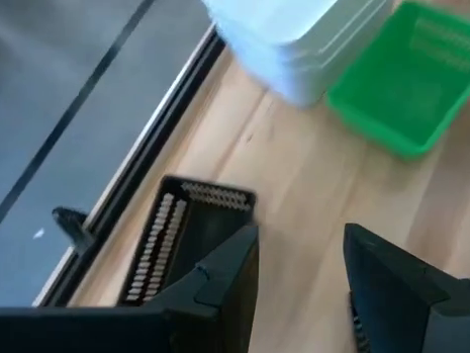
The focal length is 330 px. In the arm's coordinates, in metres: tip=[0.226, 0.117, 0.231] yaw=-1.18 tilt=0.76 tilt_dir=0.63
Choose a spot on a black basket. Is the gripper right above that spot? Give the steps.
Black basket: pixel (177, 237)
Where the gripper would land: (340, 290)
Gap right in the picture ≈ -0.183 m
Gap up in the picture ≈ 0.062 m
Picture right, in the arm's axes = (cos(yaw), sin(yaw)) = (cos(-1.18), sin(-1.18)) = (0.381, -0.925)
Picture up, in the arm's axes = (-sin(yaw), cos(yaw)) = (0.925, 0.381)
Move = gap right * picture right + gap up * picture up = -0.183 * (0.381, -0.925) + 0.062 * (0.925, 0.381) = (-0.012, 0.193) m
Goal = tip + move = (0.226, 0.117) + (-0.012, 0.193) = (0.214, 0.310) m
Distance to move = sqrt((-0.012)^2 + 0.193^2) = 0.193 m
Lined up (within 0.02 m)? 0.193 >= 0.02, so no
